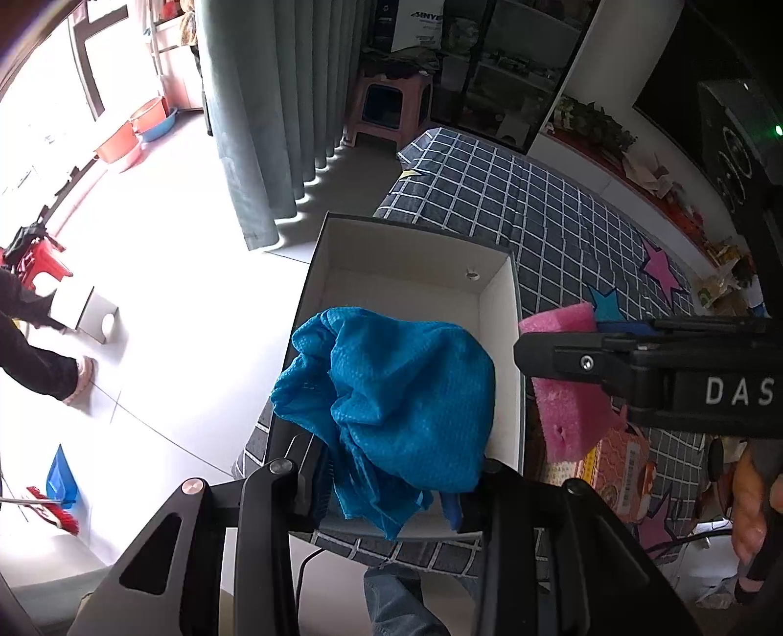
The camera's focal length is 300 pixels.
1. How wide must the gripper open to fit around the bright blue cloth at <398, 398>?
5.5 centimeters
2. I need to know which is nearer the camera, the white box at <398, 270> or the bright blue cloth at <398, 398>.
the bright blue cloth
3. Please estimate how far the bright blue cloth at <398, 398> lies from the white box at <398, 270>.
29.4 centimeters
